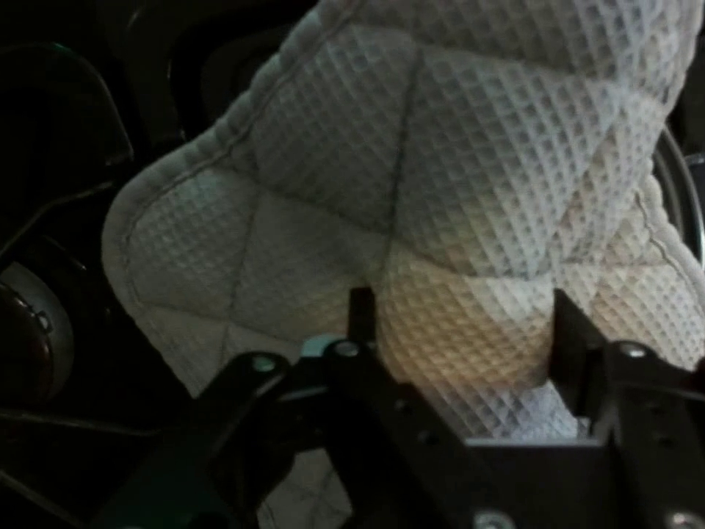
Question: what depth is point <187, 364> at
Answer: 18.4 cm

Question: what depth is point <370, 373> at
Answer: 11.2 cm

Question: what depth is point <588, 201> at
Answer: 13.7 cm

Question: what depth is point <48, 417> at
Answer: 22.2 cm

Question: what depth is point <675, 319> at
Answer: 15.9 cm

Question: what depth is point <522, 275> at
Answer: 13.7 cm

